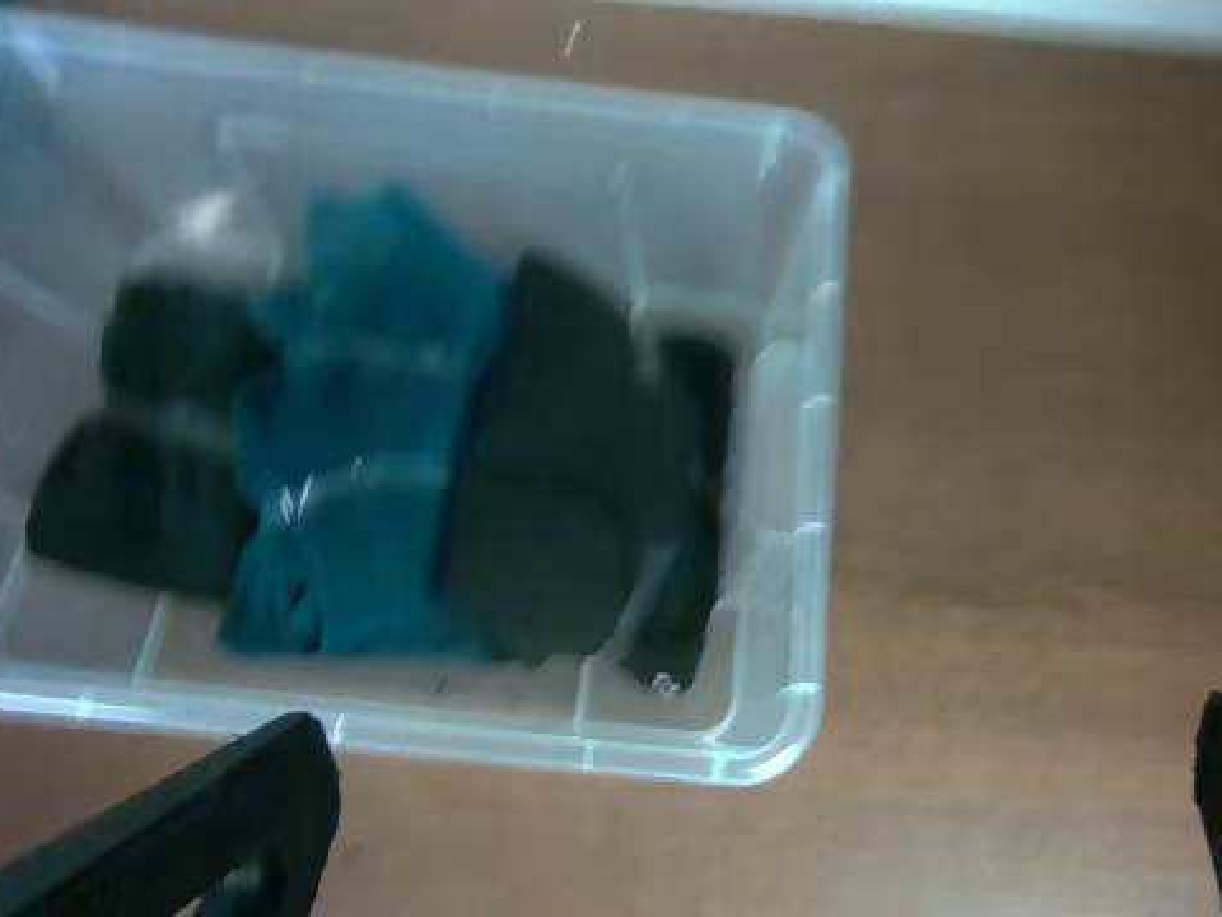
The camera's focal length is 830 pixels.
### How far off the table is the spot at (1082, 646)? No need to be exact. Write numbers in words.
zero millimetres

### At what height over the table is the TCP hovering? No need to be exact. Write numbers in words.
three hundred nineteen millimetres

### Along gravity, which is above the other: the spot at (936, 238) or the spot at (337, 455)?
the spot at (337, 455)

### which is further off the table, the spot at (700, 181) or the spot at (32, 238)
the spot at (700, 181)

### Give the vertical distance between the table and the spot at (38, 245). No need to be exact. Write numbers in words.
seventy-three millimetres

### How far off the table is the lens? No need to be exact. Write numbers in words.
four hundred twenty millimetres

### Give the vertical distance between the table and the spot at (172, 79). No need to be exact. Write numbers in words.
one hundred twenty-eight millimetres

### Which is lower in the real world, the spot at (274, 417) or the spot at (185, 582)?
the spot at (185, 582)

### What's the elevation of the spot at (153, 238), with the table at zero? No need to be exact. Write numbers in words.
nineteen millimetres

